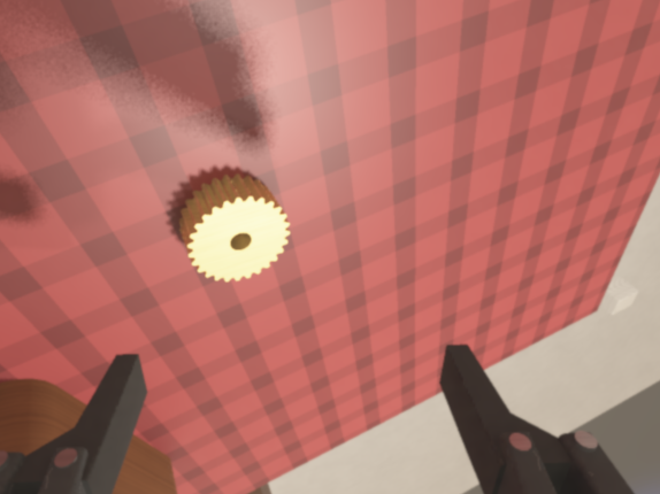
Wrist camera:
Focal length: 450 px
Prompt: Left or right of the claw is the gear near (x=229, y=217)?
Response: left

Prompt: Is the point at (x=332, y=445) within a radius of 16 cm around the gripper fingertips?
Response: no

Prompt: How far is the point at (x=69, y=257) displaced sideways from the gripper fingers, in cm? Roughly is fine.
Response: 9 cm to the left

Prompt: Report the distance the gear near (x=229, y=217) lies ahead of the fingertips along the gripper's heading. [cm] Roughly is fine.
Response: 6 cm

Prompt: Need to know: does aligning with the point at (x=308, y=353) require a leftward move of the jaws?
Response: no

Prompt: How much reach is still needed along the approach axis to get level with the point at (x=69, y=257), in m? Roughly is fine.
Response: 0.06 m

